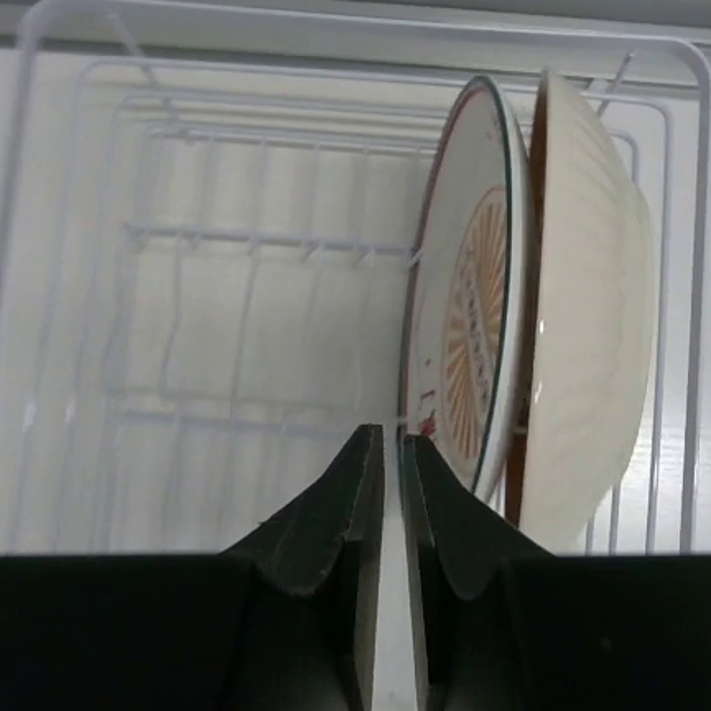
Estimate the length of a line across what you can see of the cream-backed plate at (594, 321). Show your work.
True size ≈ 13.6 cm
Opposite edges: (583, 525), (596, 115)
Size in the image = √((596 − 583)² + (525 − 115)²) = 410 px
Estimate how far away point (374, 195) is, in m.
0.394
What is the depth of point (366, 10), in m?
0.405
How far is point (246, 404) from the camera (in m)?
0.383
